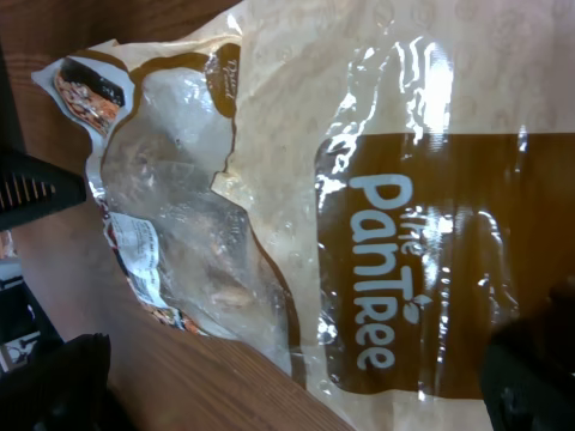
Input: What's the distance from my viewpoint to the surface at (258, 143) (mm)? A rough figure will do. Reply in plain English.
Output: From where the picture was taken, the surface at (258, 143) is about 112 mm away.
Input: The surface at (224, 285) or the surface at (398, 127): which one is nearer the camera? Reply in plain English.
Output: Looking at the surface at (224, 285) and the surface at (398, 127), the camera sits closer to the surface at (398, 127).
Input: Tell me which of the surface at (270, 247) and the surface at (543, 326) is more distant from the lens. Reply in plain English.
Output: Depth comparison of the surface at (270, 247) and the surface at (543, 326): the farther is the surface at (270, 247).
